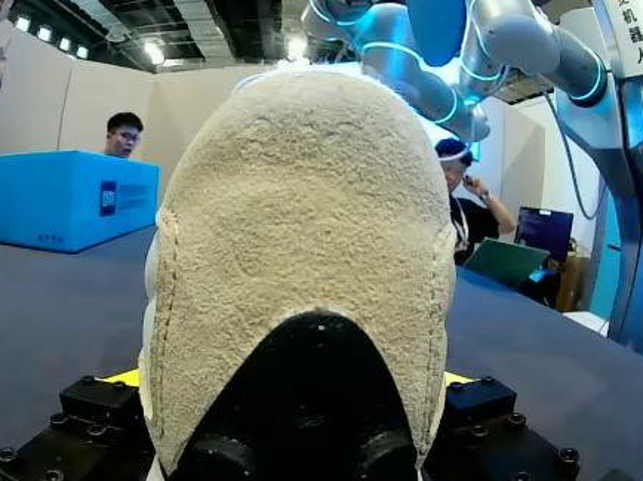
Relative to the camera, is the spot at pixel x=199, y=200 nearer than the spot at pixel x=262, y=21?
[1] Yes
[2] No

1

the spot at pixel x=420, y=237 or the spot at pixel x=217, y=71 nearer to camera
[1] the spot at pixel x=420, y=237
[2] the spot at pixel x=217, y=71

1

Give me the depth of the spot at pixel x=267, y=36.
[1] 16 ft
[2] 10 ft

1

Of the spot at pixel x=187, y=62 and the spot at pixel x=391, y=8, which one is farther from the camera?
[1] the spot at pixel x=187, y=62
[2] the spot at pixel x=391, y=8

1

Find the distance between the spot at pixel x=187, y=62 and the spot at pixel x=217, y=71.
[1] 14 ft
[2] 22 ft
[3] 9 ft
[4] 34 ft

1

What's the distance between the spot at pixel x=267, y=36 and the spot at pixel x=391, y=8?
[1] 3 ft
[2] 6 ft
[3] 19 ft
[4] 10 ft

3

